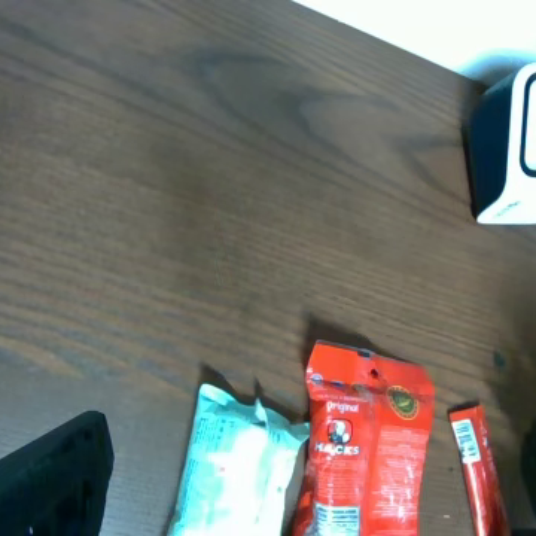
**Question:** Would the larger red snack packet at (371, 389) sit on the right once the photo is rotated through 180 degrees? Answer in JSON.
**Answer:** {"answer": "no"}

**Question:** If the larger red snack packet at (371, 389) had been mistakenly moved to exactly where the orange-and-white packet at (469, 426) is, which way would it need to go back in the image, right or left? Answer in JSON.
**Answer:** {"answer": "left"}

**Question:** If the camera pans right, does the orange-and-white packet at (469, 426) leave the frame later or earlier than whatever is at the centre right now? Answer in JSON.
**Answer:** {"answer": "later"}

